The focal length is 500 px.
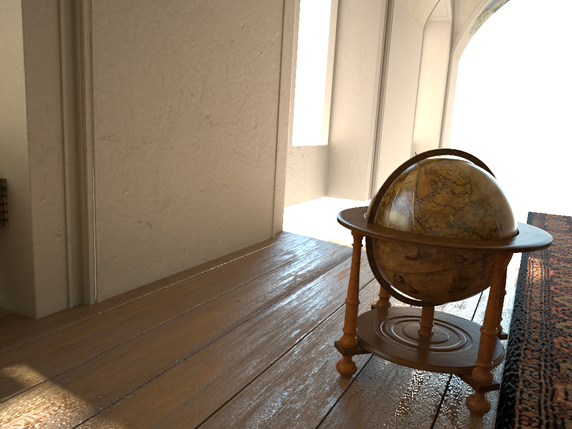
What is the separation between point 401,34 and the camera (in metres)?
11.0

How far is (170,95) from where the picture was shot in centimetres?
453

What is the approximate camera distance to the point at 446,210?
8.82 feet

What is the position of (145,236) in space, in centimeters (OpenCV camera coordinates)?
(-128, 11, 450)

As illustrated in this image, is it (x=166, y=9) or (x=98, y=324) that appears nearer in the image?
(x=98, y=324)

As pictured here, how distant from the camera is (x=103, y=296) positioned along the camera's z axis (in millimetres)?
4151

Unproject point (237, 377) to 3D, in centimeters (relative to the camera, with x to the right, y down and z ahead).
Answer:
(-30, 94, 302)

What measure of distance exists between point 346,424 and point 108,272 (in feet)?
8.11

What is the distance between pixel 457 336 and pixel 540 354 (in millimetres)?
787

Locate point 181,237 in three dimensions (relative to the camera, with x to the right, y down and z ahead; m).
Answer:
(-1.05, 0.13, 4.98)

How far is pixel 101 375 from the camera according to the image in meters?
2.96

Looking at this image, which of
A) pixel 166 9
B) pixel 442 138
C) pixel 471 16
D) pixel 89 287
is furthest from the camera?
pixel 442 138

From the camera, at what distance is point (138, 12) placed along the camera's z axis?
405 centimetres

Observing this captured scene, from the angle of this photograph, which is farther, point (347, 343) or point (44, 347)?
point (44, 347)

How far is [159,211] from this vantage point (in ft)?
15.2

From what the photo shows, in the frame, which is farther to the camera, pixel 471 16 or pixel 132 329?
pixel 471 16

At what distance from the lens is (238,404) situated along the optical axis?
274 centimetres

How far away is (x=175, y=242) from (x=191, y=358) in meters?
1.88

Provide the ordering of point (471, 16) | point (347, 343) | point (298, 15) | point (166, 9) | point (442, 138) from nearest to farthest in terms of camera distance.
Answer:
1. point (347, 343)
2. point (166, 9)
3. point (298, 15)
4. point (471, 16)
5. point (442, 138)

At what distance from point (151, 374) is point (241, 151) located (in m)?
3.28

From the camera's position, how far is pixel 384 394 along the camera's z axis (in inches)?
115

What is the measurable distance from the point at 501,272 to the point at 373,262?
72 centimetres

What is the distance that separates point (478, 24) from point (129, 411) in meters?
18.6
